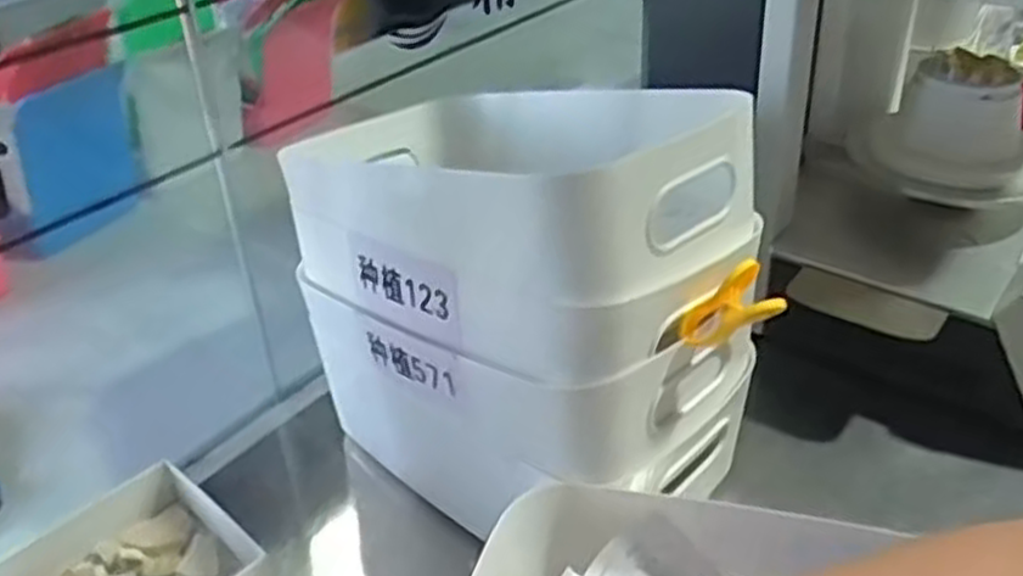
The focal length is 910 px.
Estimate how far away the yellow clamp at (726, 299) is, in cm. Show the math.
Endpoints: (676, 330), (760, 270)
True span ≈ 5.9 cm
Span in the image = √((760 − 676)² + (330 − 270)²) = 103 px
Depth = focal length × true span / span in the image = 910 × 5.9 / 103 = 52.1 cm
